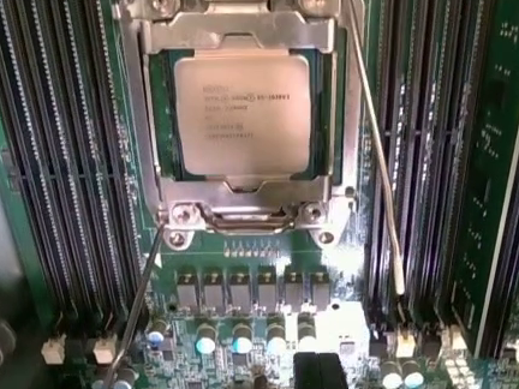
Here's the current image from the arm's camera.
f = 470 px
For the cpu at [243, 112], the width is 4.4cm.
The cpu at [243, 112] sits 15.3cm from the camera.
